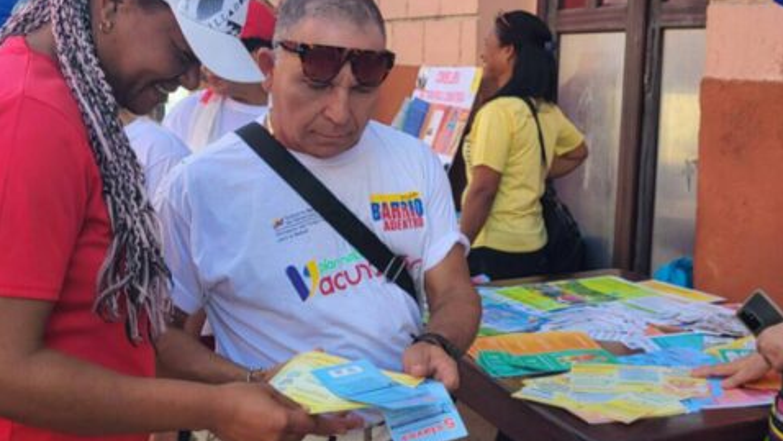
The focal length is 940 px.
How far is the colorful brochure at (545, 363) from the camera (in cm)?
237.9
